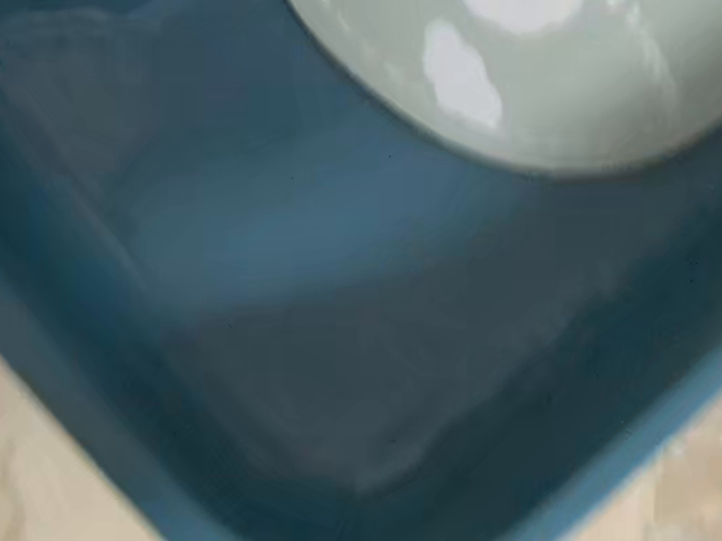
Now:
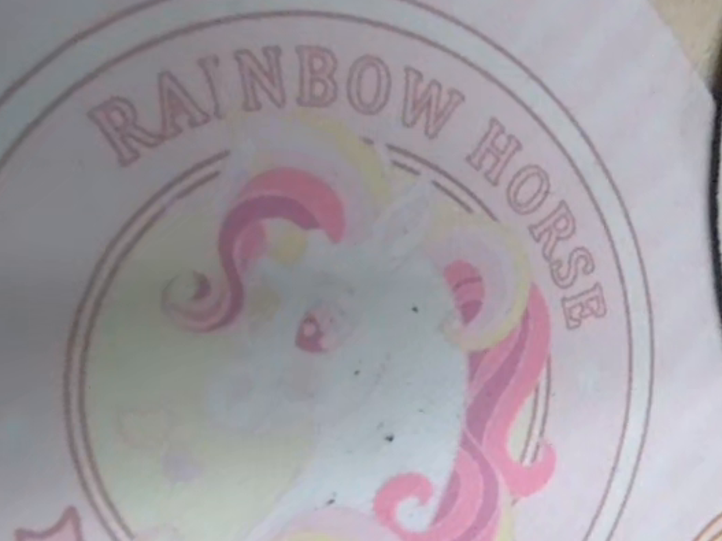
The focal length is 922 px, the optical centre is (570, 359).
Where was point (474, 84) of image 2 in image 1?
out of view
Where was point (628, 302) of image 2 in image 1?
out of view
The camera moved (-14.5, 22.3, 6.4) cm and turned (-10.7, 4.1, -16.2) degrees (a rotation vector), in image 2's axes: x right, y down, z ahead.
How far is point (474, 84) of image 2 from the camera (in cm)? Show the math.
Match in image 1: out of view, so can't triangulate
Estimated depth ≈ 16.1 cm
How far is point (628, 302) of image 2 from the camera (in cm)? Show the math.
Match in image 1: out of view, so can't triangulate
Estimated depth ≈ 18.1 cm
